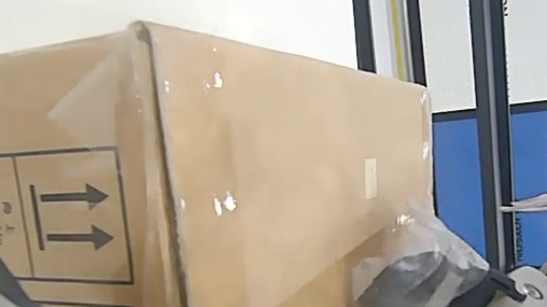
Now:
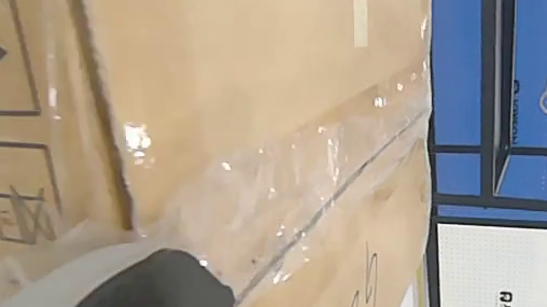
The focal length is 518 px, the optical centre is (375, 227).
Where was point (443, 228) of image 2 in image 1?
out of view
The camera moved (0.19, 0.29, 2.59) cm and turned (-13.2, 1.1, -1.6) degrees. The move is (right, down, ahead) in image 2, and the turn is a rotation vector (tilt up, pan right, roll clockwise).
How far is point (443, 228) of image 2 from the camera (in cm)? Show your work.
In image 1: out of view, so can't triangulate
Depth ≈ 359.7 cm
